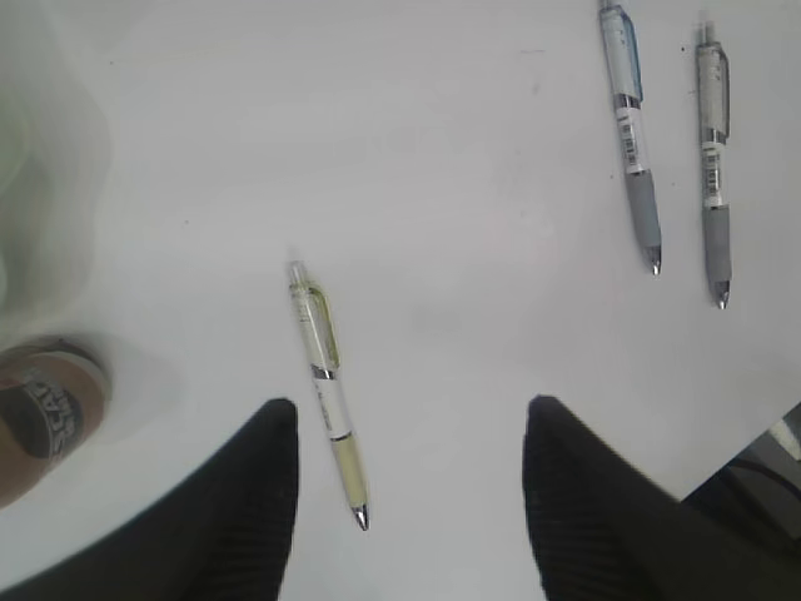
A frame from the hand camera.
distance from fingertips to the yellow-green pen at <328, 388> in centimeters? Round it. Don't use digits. Twenty centimetres.
